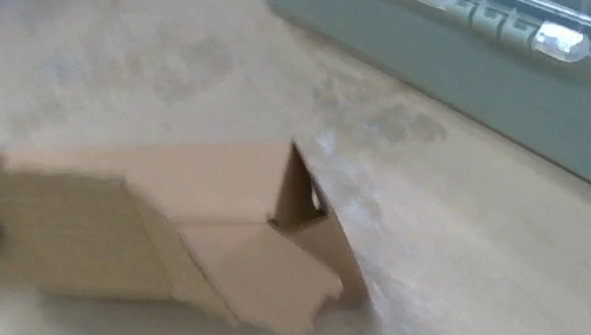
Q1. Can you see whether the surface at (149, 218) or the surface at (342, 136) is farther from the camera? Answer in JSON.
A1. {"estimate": "surface at (342, 136)"}

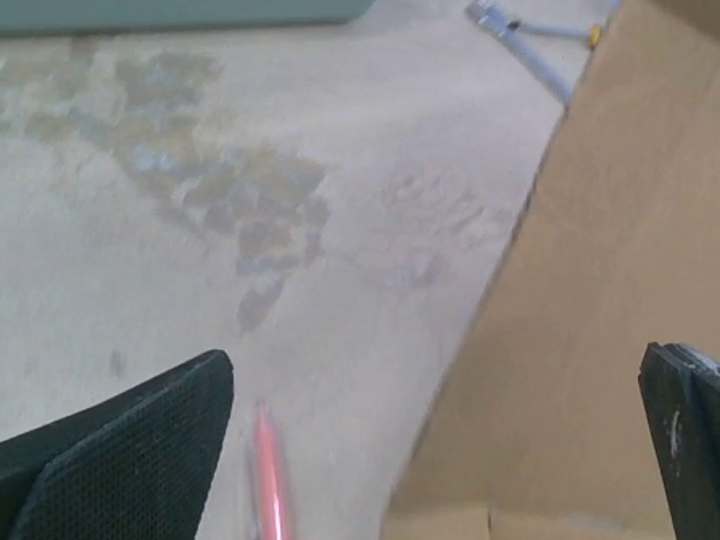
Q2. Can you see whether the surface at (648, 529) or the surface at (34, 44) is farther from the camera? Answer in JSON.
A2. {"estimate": "surface at (34, 44)"}

